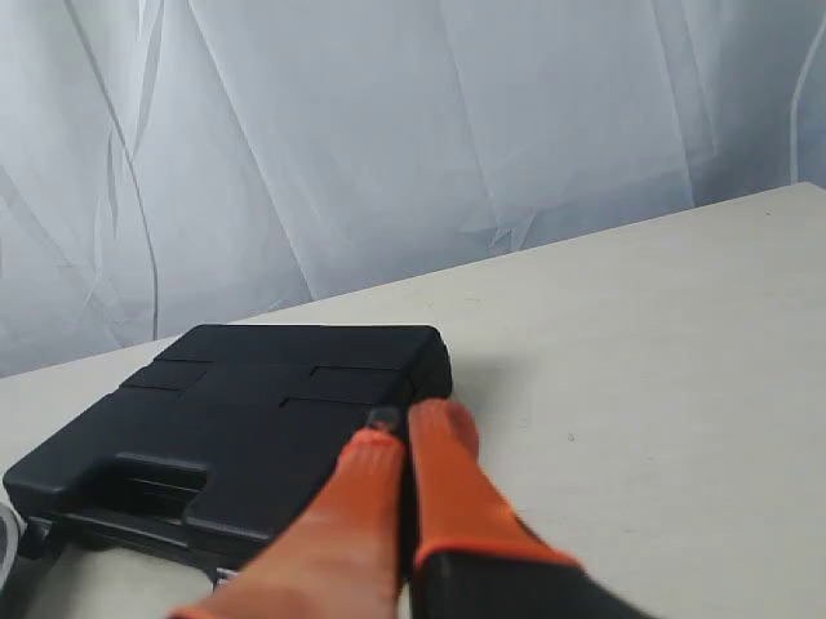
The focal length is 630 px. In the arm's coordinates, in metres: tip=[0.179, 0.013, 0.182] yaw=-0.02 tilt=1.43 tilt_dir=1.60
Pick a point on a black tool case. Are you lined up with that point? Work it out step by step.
Black tool case: pixel (244, 412)
Going straight down, the gripper lands: below the picture
Offset right in the picture ≈ -0.153 m
Offset up in the picture ≈ 0.232 m
Picture right, in the arm's axes = (cos(yaw), sin(yaw)) = (cos(-0.02), sin(-0.02)) = (1.000, -0.020)
Picture up, in the arm's axes = (-sin(yaw), cos(yaw)) = (0.020, 1.000)
Move = offset right × picture right + offset up × picture up = -0.153 × (1.000, -0.020) + 0.232 × (0.020, 1.000) = (-0.148, 0.235) m
Target = tip + move = (0.179, 0.013) + (-0.148, 0.235) = (0.031, 0.248) m
Length of the move = √((-0.148)² + 0.235²) = 0.278 m
Lined up (within 0.02 m)? 0.278 ≥ 0.02, so no
